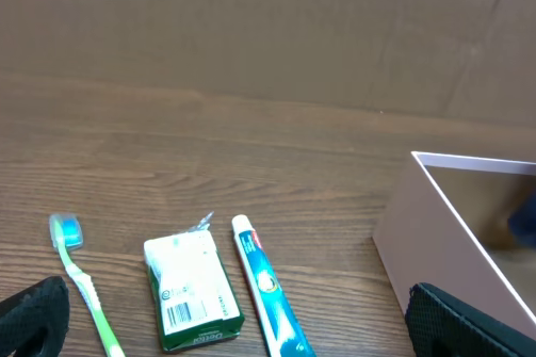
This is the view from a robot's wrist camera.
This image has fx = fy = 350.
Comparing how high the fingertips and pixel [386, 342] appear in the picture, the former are higher.
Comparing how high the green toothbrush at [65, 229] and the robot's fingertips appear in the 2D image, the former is higher.
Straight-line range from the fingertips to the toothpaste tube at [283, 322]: 173 mm.
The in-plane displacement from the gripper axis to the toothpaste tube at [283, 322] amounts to 32 mm right and 134 mm down.
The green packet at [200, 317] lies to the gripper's left.
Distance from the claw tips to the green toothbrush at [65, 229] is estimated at 257 mm.
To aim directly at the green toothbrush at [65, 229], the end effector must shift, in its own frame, down.
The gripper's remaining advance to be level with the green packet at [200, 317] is 93 mm.
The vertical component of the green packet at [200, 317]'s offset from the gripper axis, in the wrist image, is 115 mm down.
